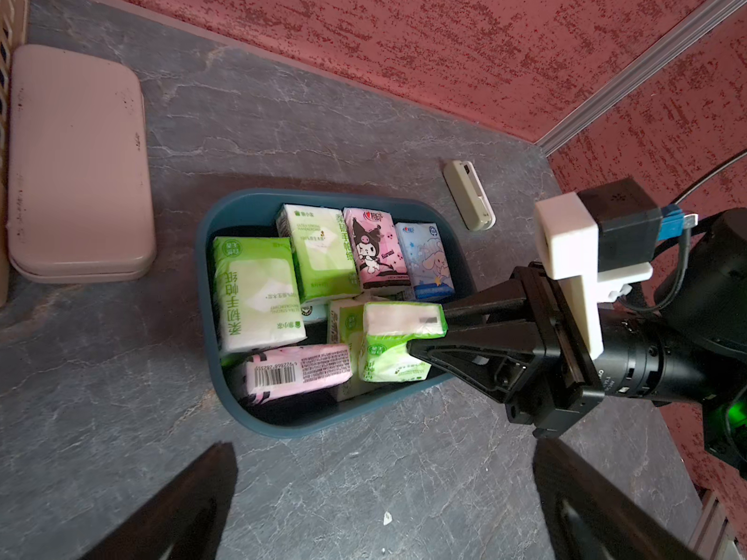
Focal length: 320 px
What distance along the pointing axis separates the jaws from the dark teal storage box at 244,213 (inches)?
Answer: The dark teal storage box: 6.6 inches.
to get to the pink case at 79,226, which way does the gripper go and how far on each axis
(Unit: inches)
Answer: 7.6 inches to the left, 1.0 inches up and 5.0 inches forward, relative to the hand.
Does the dark teal storage box lie left or right of the jaws?
Answer: My answer: left.
For the gripper to line up with the dark teal storage box, what vertical move in the gripper frame is needed (inches)?
Answer: 0.9 inches up in the wrist view.
How far sideways must you move the gripper to be aligned with the green packet at 397,321 (inches)?
Answer: About 0.3 inches to the right.
Check whether the pink packet at 384,278 sits less than 6 inches away from the jaw tips.
Answer: no
Tell me the along-axis distance from the gripper's tips to the green packet at 397,321. (Unit: inches)
Answer: Something like 4.3 inches.
